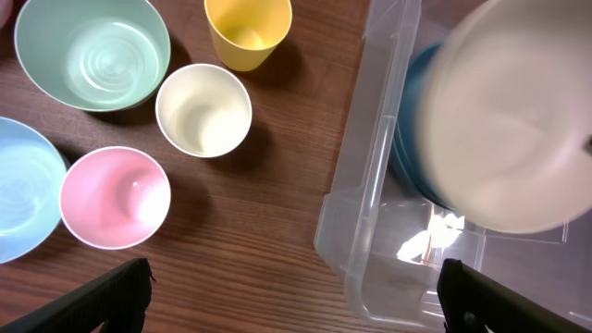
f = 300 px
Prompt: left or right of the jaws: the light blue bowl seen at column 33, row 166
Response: I'm going with left.

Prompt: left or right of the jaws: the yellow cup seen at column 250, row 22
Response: I'm going with left.

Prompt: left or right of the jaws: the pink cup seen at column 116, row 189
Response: I'm going with left.

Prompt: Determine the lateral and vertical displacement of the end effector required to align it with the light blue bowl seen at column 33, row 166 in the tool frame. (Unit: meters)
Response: It's 0.250 m left and 0.051 m down.

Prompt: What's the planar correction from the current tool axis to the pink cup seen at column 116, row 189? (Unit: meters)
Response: To center the pink cup seen at column 116, row 189 on the tool axis, the gripper moves 0.178 m left and 0.076 m down.

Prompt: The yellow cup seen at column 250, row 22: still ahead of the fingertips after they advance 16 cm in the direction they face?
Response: Yes

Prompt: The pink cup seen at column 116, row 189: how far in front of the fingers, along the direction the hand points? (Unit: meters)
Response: That'd be 0.182 m.

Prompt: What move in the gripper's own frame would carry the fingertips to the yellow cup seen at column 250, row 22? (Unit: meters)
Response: Shift 0.052 m left, 0.070 m up and 0.298 m forward.

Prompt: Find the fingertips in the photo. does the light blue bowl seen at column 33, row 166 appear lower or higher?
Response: In the photo, the light blue bowl seen at column 33, row 166 appears higher than the fingertips.

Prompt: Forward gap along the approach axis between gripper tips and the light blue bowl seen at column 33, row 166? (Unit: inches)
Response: 7.2 in.

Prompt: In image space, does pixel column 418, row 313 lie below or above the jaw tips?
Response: Pixel column 418, row 313 appears below the jaw tips in the photo.

